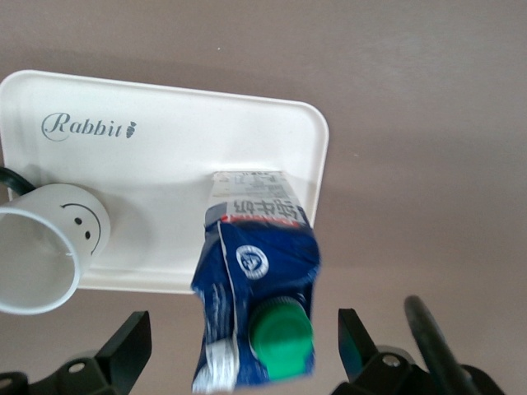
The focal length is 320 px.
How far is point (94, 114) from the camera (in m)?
0.300
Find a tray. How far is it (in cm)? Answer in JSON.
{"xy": [143, 146], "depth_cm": 31.4}
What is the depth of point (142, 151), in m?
0.315
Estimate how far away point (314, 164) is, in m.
0.335
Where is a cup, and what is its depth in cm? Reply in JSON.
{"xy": [53, 226], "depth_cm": 24.5}
